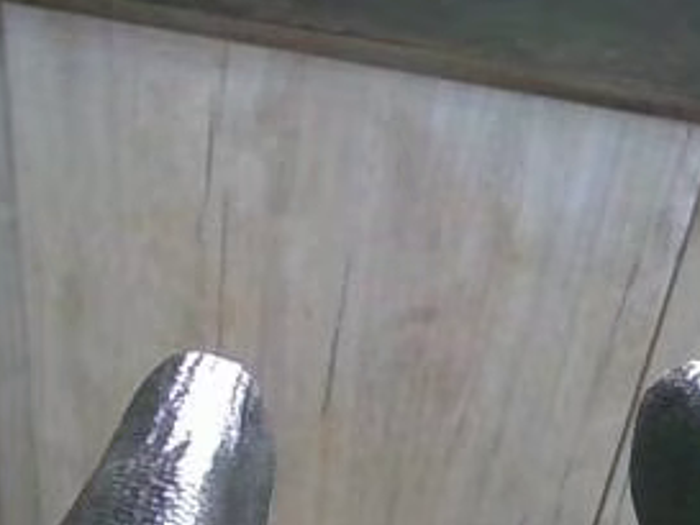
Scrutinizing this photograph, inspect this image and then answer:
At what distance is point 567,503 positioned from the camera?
0.64m

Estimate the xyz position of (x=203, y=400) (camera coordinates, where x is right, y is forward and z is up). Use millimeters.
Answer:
(-12, 88, -12)

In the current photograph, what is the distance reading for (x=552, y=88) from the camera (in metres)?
0.51

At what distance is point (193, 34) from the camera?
54.5cm

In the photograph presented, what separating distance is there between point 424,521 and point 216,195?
0.26 metres

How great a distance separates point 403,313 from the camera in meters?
0.60

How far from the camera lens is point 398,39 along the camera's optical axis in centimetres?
51.0

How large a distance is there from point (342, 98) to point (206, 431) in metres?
0.47

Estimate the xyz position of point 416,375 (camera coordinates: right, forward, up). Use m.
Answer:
(0.040, 0.619, -0.068)

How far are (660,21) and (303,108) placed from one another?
183 millimetres

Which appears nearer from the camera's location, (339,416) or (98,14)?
(98,14)

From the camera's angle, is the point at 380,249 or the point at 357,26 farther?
the point at 380,249

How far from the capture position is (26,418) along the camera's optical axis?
71.1 centimetres

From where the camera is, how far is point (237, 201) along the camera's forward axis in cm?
58.9

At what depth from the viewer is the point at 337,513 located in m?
0.69

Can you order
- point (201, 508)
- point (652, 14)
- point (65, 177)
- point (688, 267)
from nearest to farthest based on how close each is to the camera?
point (201, 508) < point (652, 14) < point (688, 267) < point (65, 177)

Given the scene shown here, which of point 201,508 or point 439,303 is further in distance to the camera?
point 439,303

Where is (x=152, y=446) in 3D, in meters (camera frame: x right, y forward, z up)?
(-0.015, 0.080, -0.014)

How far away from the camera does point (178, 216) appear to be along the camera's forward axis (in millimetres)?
603

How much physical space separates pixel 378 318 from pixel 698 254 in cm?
18.0

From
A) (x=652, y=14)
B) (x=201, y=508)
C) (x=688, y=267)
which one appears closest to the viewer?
(x=201, y=508)

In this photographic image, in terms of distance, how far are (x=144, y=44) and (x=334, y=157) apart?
0.12 m

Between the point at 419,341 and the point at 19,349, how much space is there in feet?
0.88
